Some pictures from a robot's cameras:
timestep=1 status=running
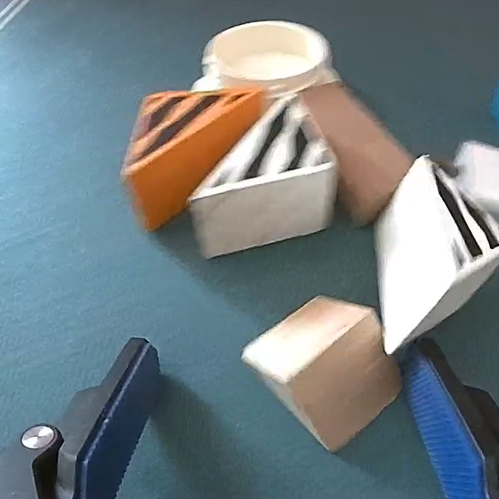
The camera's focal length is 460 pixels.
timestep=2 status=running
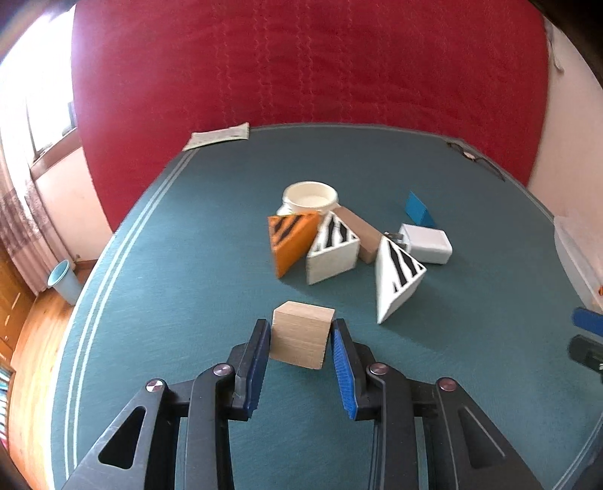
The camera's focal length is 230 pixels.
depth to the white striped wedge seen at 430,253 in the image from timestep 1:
11.2 cm
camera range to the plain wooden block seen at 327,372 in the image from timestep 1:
10.8 cm
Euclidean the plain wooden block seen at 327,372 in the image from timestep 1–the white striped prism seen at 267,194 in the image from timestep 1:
5.4 cm
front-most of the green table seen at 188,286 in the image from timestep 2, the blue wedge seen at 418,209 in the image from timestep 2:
the green table
